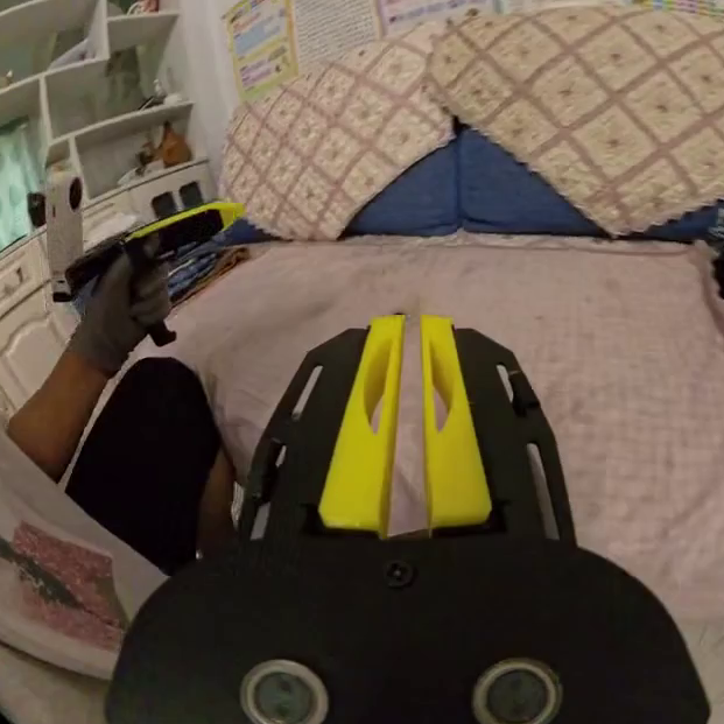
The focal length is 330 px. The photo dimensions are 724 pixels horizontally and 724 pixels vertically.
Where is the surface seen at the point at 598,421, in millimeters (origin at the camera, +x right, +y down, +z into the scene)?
(312, 89, 363)

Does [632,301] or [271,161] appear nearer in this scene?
[632,301]

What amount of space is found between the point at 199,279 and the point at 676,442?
155.6cm

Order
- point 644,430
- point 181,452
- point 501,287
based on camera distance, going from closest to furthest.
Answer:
point 644,430
point 181,452
point 501,287

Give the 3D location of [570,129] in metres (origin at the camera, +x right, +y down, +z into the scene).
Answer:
(0.576, -0.661, 0.655)

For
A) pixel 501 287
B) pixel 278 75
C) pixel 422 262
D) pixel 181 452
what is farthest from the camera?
pixel 278 75

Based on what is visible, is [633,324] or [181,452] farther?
[181,452]

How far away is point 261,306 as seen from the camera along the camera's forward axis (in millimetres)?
955

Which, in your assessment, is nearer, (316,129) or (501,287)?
(501,287)

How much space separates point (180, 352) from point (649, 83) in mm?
1557

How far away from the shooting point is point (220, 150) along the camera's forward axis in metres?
2.05

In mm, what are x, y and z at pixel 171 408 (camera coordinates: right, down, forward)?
(-381, 98, 609)

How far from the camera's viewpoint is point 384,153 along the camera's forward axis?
1.03 m

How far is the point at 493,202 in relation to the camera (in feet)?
3.01

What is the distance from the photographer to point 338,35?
1.28 metres

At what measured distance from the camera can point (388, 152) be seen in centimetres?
102.3

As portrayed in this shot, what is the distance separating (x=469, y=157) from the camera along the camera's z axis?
928mm

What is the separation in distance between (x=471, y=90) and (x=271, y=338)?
101.2 centimetres

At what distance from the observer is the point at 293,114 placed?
121.3cm

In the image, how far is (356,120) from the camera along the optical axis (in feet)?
3.44

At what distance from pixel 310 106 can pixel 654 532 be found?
1.67m

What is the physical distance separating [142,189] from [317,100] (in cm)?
146.4

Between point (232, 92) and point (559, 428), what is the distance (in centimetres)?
283.8
